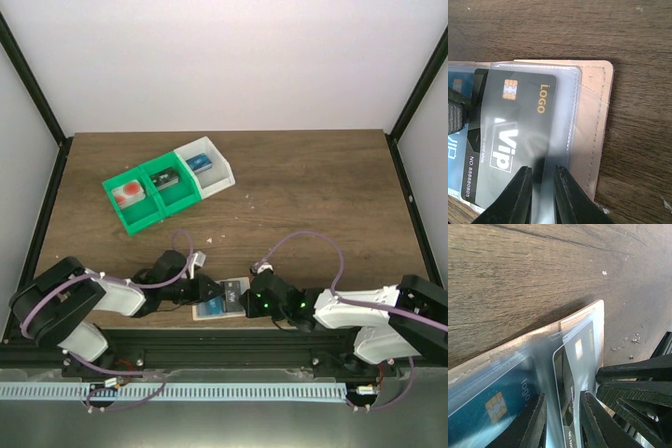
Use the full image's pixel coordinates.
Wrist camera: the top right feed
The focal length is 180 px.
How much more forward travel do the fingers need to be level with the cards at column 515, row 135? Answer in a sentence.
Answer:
Projected onto the approach axis, the distance from the fingertips to the cards at column 515, row 135 comes to 1.6 centimetres.
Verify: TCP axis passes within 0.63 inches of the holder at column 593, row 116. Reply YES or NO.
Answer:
NO
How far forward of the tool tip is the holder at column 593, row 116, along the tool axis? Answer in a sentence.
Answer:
The gripper's remaining advance to be level with the holder at column 593, row 116 is 0.8 centimetres.
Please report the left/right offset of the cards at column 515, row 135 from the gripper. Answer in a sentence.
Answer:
The off-center distance of the cards at column 515, row 135 from the gripper centerline is 1.6 centimetres left.
